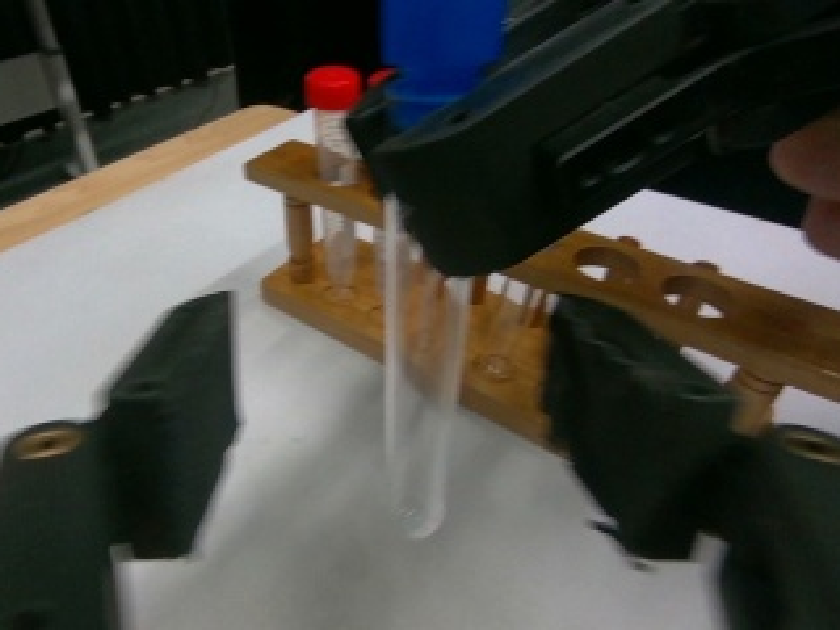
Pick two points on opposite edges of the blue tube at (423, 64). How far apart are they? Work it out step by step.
Actual size ~ 1.3 cm
Edge pixels: (389, 64), (486, 64)
Size in the image = 486 - 389 = 97 px
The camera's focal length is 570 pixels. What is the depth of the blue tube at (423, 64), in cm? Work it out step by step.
Distance = focal length * actual size / size in the image = 570 * 1.3 / 97 = 7.6 cm
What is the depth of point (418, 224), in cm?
8.0
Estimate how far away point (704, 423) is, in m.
0.067
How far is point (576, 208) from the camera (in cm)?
7.9
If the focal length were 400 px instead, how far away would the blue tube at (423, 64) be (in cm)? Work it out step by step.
Distance = focal length * actual size / size in the image = 400 * 1.3 / 97 = 5.4 cm
